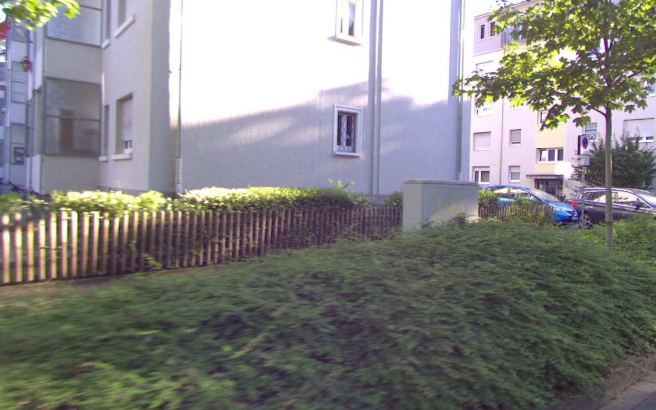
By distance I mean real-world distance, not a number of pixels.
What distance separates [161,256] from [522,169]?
33.9 m

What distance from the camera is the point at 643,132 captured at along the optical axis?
29.3 meters

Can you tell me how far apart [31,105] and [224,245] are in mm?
11412

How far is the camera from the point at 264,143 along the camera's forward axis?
38.7 ft

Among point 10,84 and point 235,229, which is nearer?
point 235,229

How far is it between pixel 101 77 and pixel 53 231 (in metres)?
9.50

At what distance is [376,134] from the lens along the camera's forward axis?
13927 mm

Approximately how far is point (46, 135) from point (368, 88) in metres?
8.95

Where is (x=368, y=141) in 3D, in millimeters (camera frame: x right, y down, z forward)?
(1167, -1752, 13816)

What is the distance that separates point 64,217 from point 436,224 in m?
4.55

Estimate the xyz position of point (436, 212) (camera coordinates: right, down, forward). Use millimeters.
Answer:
(1297, 83, 5730)

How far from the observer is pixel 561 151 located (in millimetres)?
36925

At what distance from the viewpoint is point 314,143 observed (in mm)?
12646

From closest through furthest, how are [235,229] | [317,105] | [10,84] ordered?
[235,229], [317,105], [10,84]

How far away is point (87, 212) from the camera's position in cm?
659

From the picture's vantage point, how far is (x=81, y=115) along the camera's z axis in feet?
45.5

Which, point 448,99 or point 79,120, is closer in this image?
point 79,120

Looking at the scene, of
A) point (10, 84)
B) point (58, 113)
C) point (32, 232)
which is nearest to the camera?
point (32, 232)

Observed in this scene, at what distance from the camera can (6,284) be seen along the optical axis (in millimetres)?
6047

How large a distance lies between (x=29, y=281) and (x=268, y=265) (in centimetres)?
314

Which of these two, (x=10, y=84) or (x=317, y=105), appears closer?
(x=317, y=105)

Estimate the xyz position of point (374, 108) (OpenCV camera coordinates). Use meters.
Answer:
(1.35, -2.71, 13.87)

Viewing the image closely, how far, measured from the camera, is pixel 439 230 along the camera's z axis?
5063 mm
